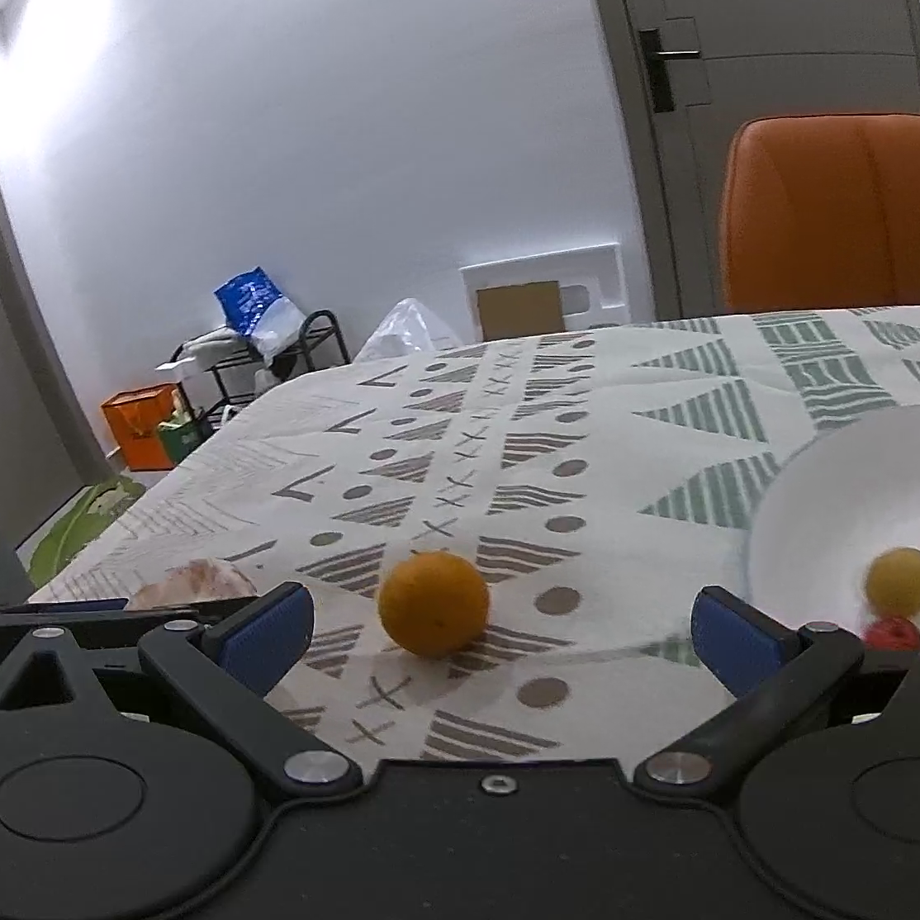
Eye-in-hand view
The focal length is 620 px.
Operator: If this photo were flipped vertically, which side would the white plate near (892, 480) be on, left or right?
Robot: Right
Operator: From the camera's view, is it untrue that the large orange near (433, 603) is not to the right of the dark red fruit near (892, 633)?
Robot: No
Operator: Suppose someone exchanges the positions of the dark red fruit near (892, 633) and the large orange near (433, 603); where would the dark red fruit near (892, 633) sit relative to the large orange near (433, 603) in the photo, right or left?
Robot: Left
Operator: The white plate near (892, 480) would fall on which page of a book spread, left or right, if the image is printed mirrored?
Robot: Left
